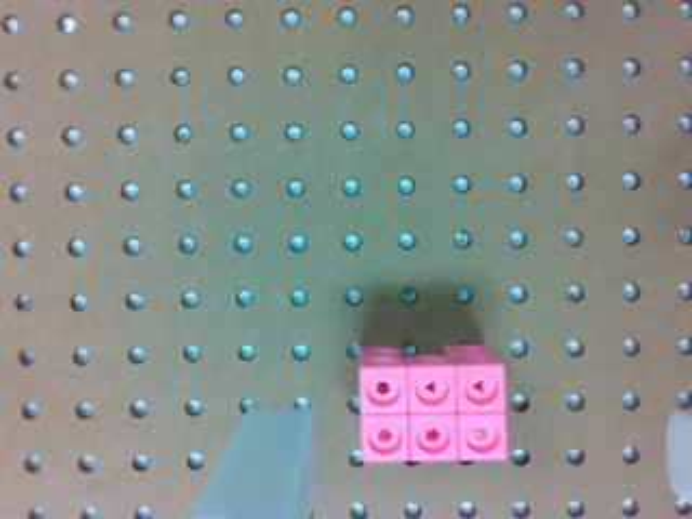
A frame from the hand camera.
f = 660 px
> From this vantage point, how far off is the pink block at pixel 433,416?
Roughly 267 millimetres
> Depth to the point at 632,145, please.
Roughly 300 millimetres
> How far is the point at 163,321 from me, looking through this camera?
Roughly 307 millimetres
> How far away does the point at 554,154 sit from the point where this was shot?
Roughly 300 millimetres
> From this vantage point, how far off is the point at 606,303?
Roughly 304 millimetres
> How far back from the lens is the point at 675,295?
Roughly 303 millimetres
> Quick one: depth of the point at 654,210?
Roughly 301 millimetres
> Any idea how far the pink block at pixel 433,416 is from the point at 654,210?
Roughly 138 millimetres
